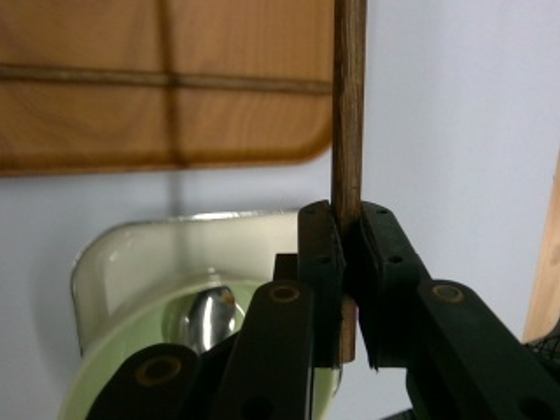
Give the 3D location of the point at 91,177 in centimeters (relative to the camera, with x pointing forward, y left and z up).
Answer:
(18.7, 8.9, 1.5)

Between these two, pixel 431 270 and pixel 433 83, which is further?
pixel 431 270

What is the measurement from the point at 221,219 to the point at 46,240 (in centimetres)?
8.3

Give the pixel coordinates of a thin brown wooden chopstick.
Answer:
(347, 105)

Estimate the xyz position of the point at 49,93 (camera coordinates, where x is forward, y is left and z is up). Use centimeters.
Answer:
(17.2, 9.9, 5.1)

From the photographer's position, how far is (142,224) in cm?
19.9

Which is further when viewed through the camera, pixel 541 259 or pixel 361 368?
pixel 541 259

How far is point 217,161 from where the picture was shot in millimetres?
203

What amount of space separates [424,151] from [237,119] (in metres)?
0.136

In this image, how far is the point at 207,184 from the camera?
0.685ft

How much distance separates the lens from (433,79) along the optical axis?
0.810 feet

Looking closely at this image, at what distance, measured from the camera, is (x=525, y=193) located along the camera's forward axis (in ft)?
1.016

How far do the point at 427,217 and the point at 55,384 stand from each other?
0.251 meters

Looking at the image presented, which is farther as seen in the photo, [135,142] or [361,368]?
[361,368]

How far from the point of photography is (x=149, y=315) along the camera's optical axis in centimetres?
19.8

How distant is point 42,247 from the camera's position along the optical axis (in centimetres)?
18.8

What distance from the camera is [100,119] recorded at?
0.594 ft

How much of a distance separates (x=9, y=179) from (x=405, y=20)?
0.228 metres
